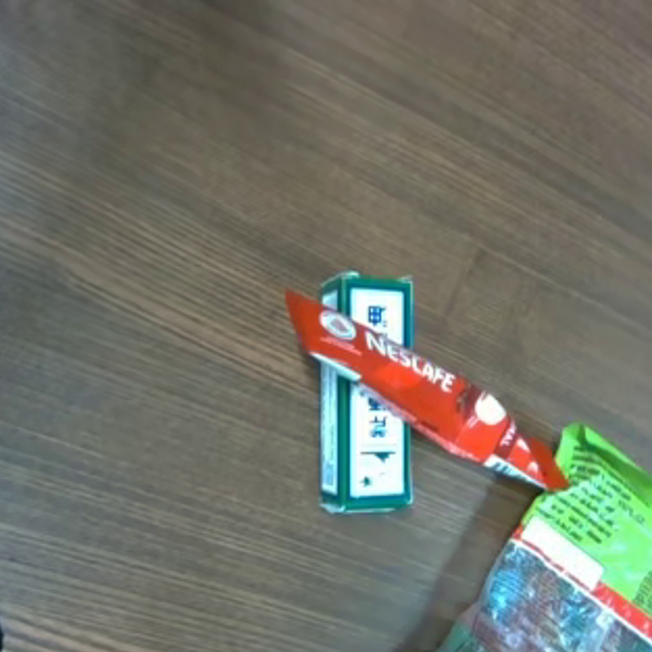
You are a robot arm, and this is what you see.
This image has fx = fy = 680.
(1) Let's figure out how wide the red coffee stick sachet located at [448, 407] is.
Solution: about 1.0 in
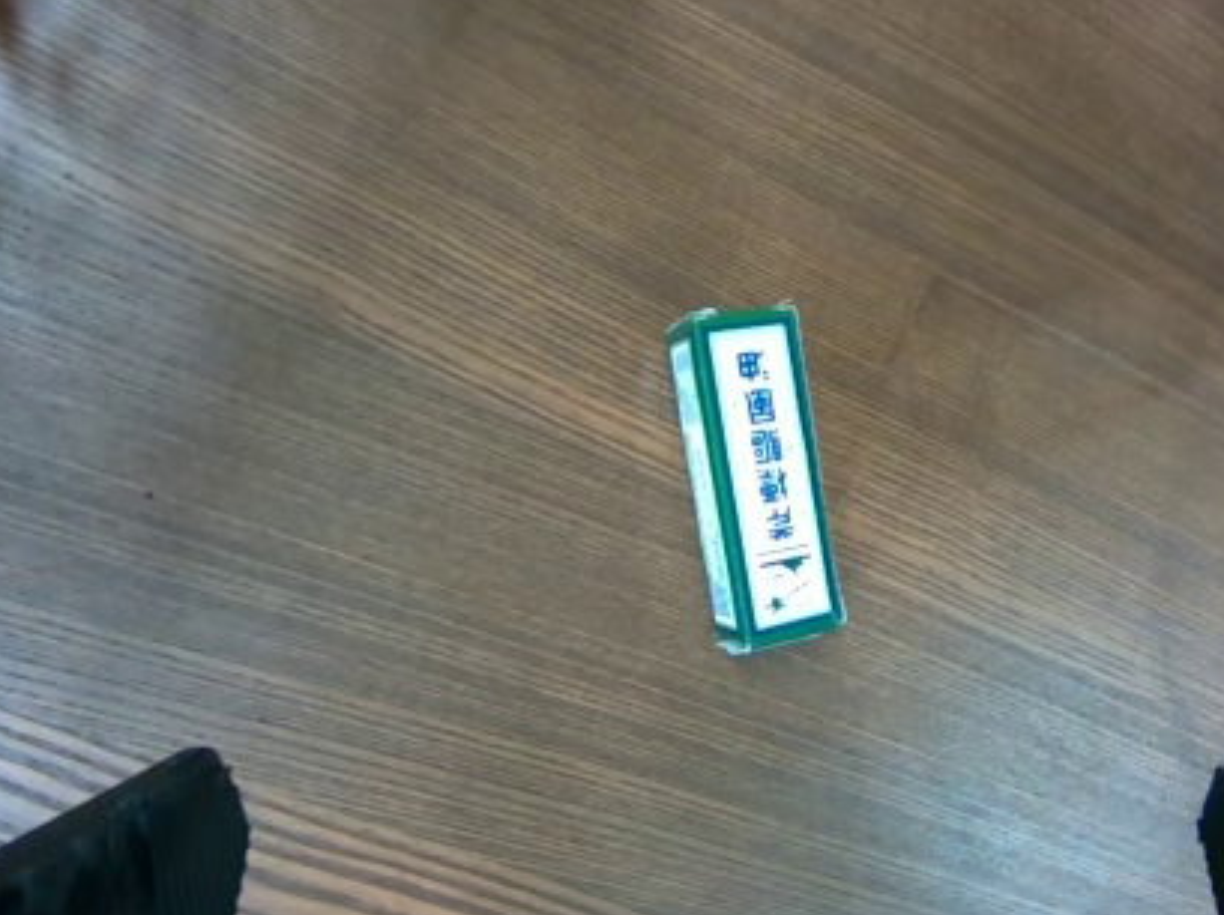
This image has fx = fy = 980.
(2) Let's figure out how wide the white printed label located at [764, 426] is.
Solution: about 1.0 in
